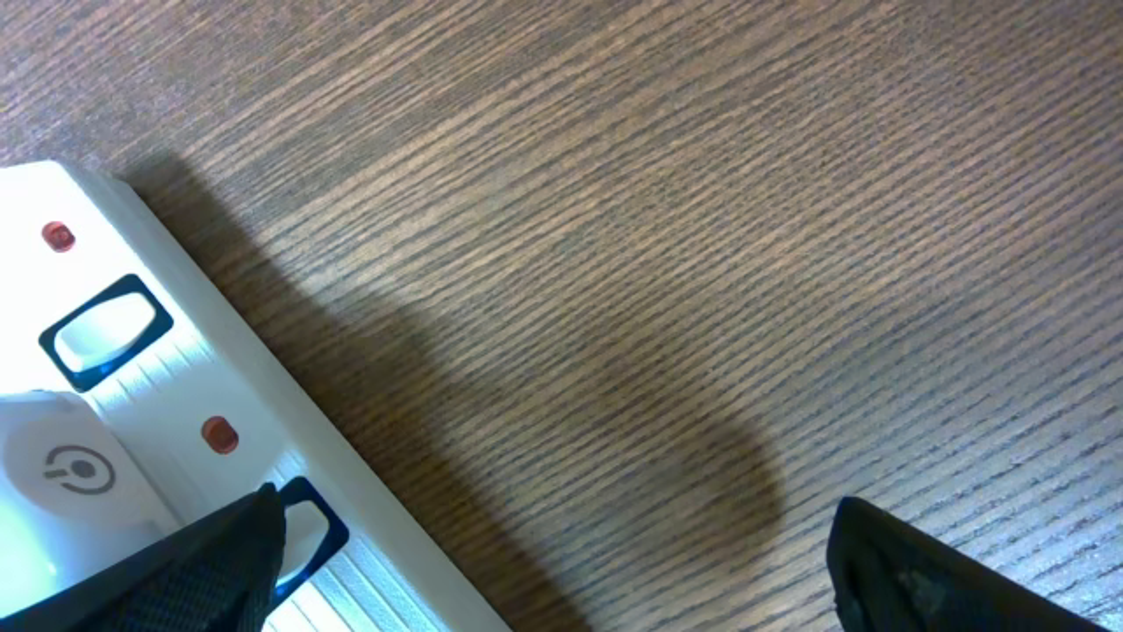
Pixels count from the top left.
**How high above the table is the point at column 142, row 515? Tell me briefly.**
It's 3.8 centimeters up.

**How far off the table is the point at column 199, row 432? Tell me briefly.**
It's 2.1 centimeters up.

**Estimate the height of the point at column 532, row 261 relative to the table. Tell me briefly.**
It's 0.0 centimeters up.

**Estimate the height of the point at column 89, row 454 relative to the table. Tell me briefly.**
It's 4.0 centimeters up.

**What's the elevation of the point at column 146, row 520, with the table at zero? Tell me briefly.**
It's 3.8 centimeters up.

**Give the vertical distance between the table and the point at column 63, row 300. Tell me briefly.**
It's 2.3 centimeters up.

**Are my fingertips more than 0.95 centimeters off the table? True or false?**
True.

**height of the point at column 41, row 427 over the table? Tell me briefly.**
It's 4.3 centimeters up.

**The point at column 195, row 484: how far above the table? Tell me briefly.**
It's 2.4 centimeters up.

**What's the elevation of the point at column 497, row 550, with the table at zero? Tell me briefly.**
It's 0.0 centimeters up.

